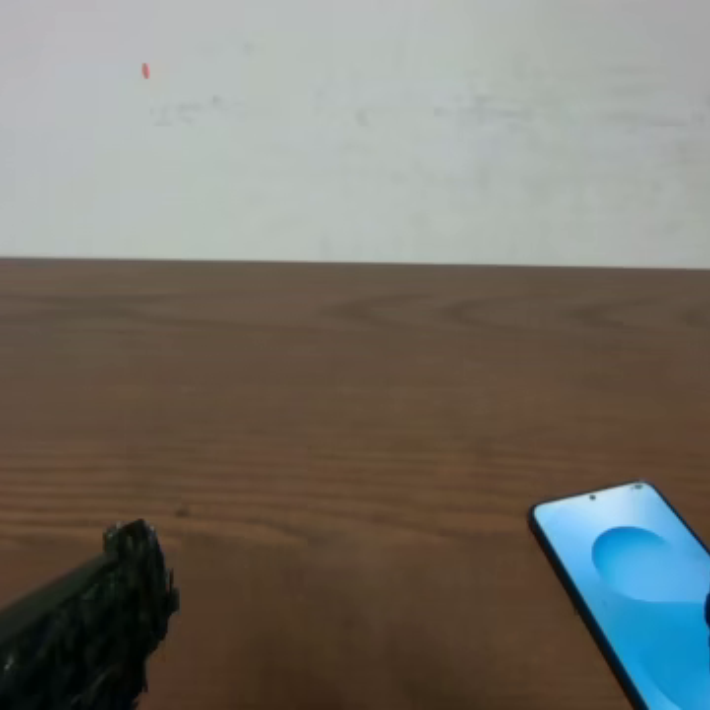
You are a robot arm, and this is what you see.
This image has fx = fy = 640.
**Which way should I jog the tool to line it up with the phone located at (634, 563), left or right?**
right

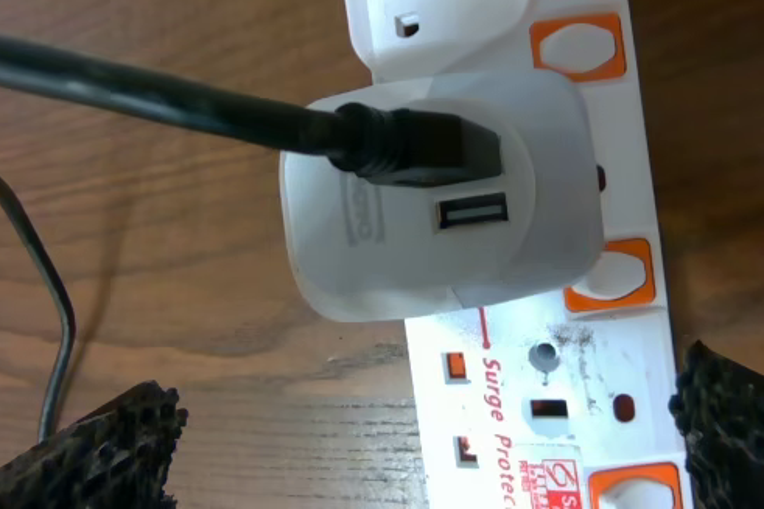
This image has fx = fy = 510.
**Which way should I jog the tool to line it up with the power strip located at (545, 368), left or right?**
right

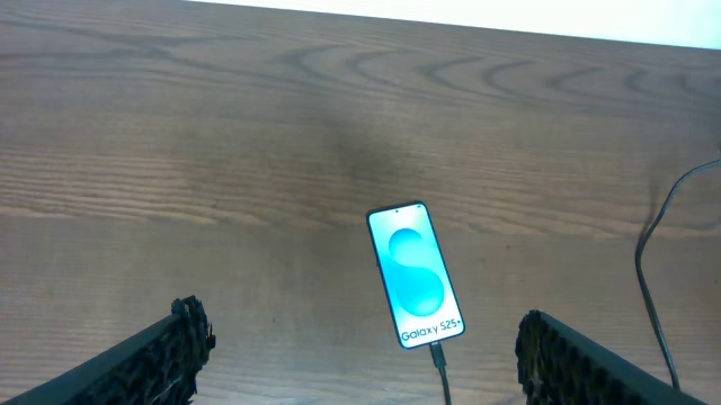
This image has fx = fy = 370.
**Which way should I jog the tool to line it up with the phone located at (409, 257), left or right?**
right

